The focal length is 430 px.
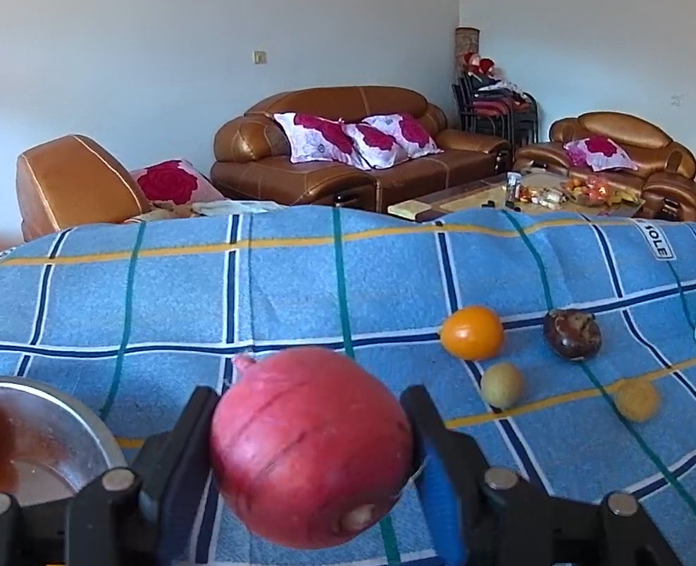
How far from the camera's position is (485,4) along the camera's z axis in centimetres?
359.8

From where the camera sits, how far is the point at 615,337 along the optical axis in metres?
0.285

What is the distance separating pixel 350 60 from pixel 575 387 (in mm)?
3301

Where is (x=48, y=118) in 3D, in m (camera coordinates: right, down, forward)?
(-1.530, -0.873, 1.724)

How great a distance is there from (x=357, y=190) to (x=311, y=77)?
1.267 m

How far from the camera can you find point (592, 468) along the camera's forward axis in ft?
0.597

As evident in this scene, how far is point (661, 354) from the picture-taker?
0.263 metres

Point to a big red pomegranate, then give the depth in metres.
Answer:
[311, 462], 0.080 metres

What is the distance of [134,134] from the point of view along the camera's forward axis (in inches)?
83.05

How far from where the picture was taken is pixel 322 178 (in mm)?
2019

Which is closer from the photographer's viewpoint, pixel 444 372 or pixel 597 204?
pixel 444 372

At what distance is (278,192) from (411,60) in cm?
233.6

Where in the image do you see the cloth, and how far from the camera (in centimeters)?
[251,292], 29.2 centimeters

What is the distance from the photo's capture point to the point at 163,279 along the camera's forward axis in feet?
0.949

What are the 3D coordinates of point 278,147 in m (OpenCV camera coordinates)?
(-0.380, -0.759, 2.313)

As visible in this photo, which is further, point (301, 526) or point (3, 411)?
point (3, 411)

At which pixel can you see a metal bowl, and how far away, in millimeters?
[54,402], 175 millimeters

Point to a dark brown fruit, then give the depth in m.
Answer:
(572,333), 0.260 m

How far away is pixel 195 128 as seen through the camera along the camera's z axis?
2362mm

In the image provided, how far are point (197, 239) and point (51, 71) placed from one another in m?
2.212

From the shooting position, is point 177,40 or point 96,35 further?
point 177,40
